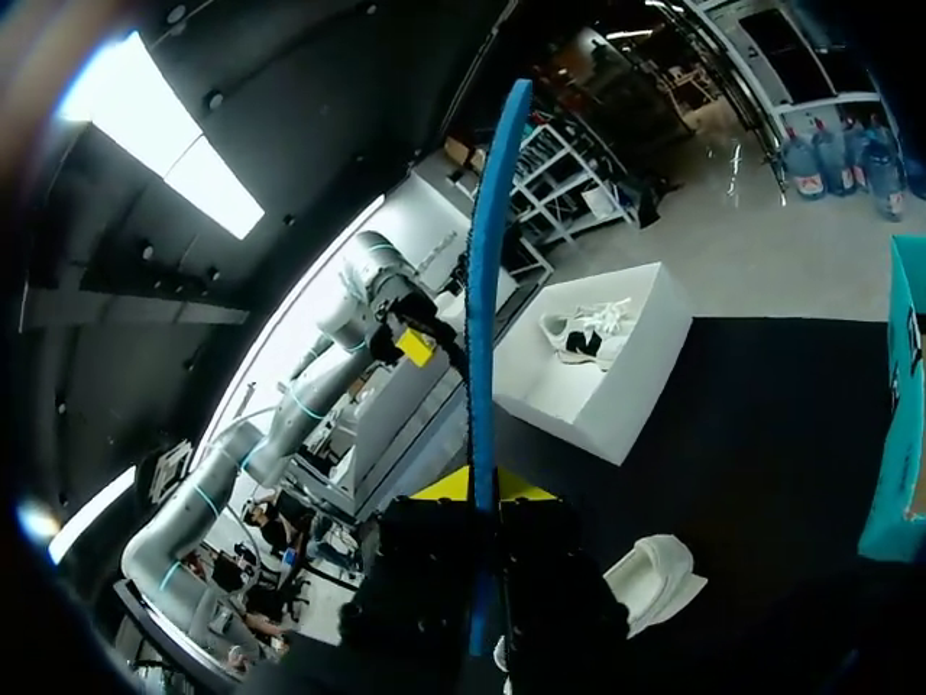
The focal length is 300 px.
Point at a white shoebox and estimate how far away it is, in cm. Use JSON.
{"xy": [596, 409], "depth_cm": 37.5}
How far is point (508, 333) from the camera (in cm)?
73.4
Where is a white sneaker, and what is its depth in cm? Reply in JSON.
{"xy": [593, 333], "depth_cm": 58.0}
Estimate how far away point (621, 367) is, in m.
0.38
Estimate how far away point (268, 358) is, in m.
3.81
